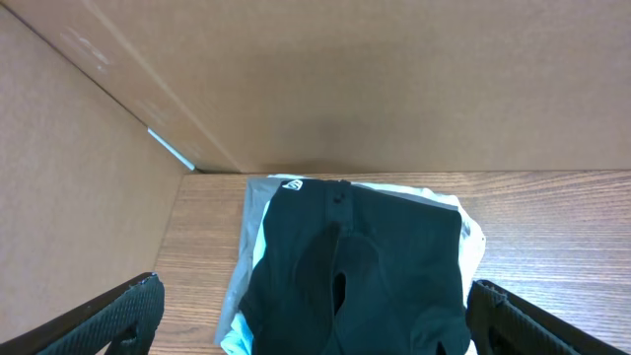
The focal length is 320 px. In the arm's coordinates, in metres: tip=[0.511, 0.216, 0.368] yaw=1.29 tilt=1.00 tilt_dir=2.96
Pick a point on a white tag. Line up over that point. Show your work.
White tag: at (294, 183)
Spot straight below the gripper: (354, 342)
Error right in the image ≈ -0.064 m
Error up in the image ≈ 0.172 m
Image right, in the arm's axes = (cos(yaw), sin(yaw)) = (cos(1.29), sin(1.29)) = (0.277, 0.961)
Image up, in the arm's axes = (-sin(yaw), cos(yaw)) = (-0.961, 0.277)
Move = error right × image right + error up × image up = -0.064 × (0.277, 0.961) + 0.172 × (-0.961, 0.277) = (-0.183, -0.014) m
New position = tip + move = (0.511, 0.216) + (-0.183, -0.014) = (0.328, 0.202) m
Length of the move = √((-0.183)² + (-0.014)²) = 0.184 m
Lined up already (within 0.02 m)? 0.184 ≥ 0.02, so no
